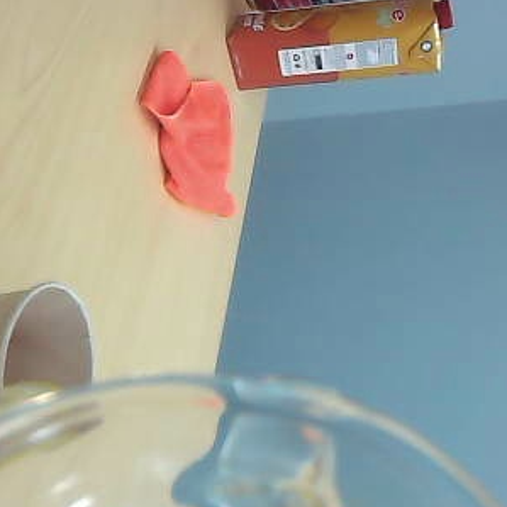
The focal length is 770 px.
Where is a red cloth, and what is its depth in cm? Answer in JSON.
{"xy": [190, 131], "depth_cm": 69.0}
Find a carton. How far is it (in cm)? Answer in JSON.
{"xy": [338, 41], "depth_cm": 83.5}
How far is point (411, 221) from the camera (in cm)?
218.5
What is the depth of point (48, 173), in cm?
50.8
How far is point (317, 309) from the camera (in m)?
2.076
